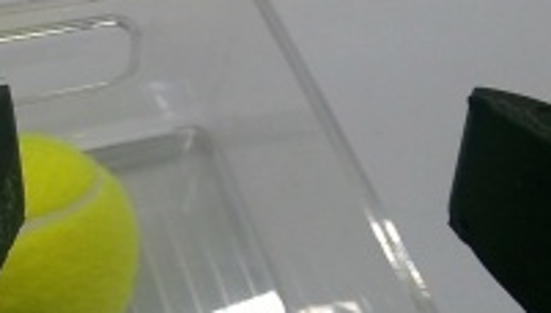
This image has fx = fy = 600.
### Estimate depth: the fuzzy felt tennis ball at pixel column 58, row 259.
14.7 cm

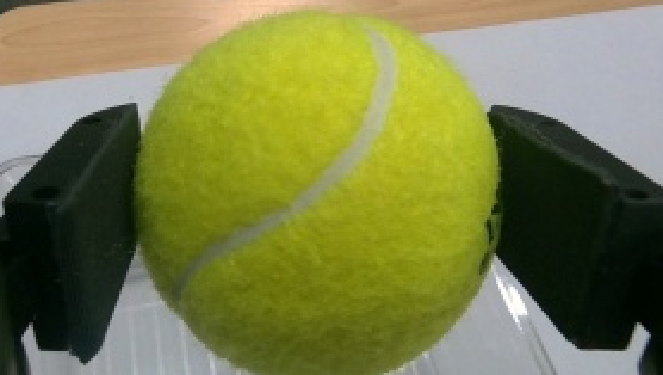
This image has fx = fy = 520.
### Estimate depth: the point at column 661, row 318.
8.1 cm

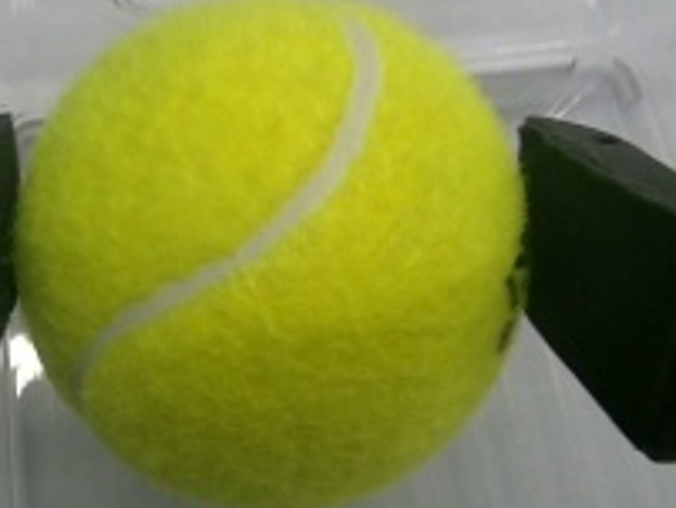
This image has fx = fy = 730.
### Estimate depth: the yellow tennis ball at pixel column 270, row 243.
7.8 cm

